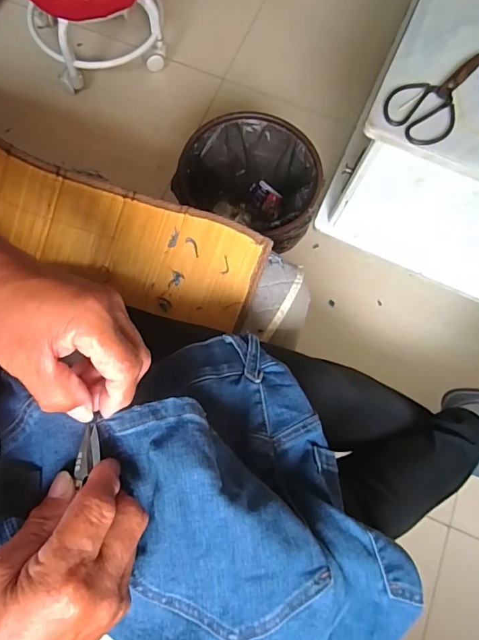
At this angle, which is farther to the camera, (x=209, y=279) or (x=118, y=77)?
(x=118, y=77)

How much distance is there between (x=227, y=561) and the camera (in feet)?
1.02

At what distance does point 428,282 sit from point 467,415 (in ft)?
1.13

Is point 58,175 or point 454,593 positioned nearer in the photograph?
point 58,175

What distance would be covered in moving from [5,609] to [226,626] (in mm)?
155

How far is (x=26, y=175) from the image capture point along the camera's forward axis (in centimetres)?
49.8

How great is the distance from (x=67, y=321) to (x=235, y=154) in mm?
668

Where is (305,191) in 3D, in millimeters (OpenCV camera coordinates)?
(110, -218, 746)

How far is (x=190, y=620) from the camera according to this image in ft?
1.03

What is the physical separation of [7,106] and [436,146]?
40.89 inches

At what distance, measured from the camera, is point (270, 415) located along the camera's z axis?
41.2 cm

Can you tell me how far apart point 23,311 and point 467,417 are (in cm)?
67.2

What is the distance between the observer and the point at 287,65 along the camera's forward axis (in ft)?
3.70

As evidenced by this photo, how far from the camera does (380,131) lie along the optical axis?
2.076ft

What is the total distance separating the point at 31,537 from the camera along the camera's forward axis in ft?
0.84

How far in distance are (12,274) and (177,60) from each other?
105.3 cm

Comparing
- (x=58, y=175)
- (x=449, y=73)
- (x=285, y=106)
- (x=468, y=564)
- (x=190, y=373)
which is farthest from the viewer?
(x=285, y=106)

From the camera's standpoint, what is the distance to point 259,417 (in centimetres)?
41.0

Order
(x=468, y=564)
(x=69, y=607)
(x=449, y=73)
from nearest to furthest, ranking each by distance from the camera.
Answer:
(x=69, y=607)
(x=449, y=73)
(x=468, y=564)

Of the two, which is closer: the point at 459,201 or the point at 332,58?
the point at 459,201

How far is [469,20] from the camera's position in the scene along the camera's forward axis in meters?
0.69

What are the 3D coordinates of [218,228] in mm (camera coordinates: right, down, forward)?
(-28, -114, 541)

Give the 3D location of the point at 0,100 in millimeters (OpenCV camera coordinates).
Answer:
(-615, -562, 1085)
